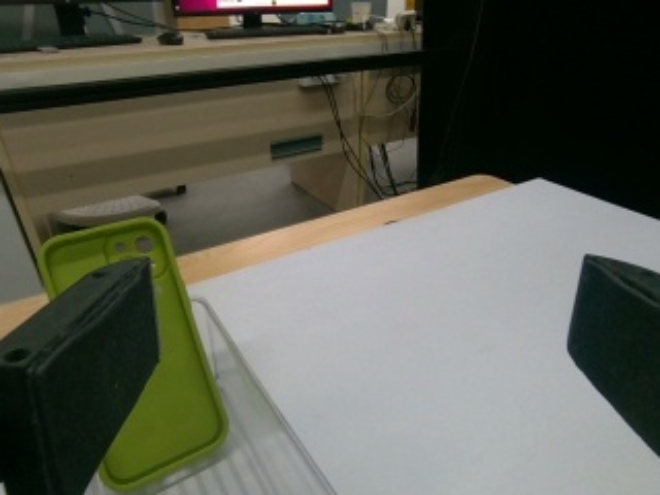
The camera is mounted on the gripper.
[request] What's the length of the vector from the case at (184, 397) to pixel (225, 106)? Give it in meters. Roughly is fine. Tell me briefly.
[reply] Straight line: 1.3 metres.
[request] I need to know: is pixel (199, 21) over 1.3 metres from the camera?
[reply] Yep.
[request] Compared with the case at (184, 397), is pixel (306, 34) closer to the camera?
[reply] Nope.
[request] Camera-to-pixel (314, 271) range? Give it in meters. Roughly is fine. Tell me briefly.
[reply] Depth: 0.5 metres.
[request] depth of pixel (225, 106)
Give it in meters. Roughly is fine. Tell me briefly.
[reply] It's roughly 1.5 metres from the lens.
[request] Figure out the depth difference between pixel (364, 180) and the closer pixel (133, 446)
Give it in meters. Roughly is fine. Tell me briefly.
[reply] Around 1.6 metres deeper.
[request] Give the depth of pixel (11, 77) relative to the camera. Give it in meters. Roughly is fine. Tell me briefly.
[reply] 1.1 metres from the camera.
